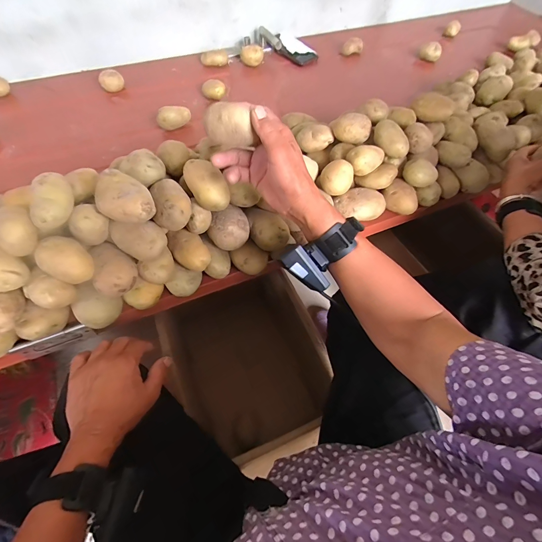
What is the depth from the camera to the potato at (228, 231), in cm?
46.2
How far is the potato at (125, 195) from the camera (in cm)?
38.7
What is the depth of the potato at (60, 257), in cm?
38.6
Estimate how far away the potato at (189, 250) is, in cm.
45.1
